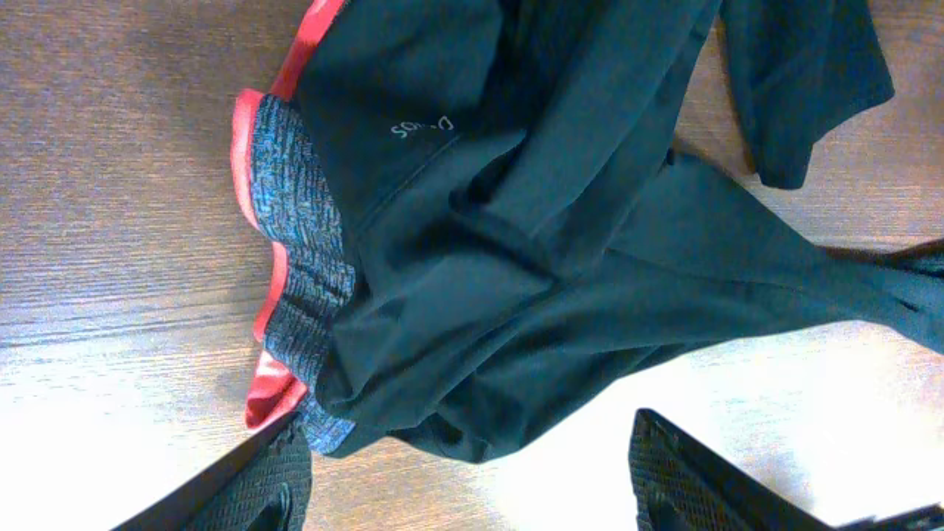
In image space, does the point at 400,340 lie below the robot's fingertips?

no

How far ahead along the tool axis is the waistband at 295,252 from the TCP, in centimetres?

~14.1 centimetres

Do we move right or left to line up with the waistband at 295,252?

left

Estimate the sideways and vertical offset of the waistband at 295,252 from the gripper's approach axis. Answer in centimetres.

left 8.6 centimetres; down 2.4 centimetres

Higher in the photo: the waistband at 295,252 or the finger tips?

the waistband at 295,252

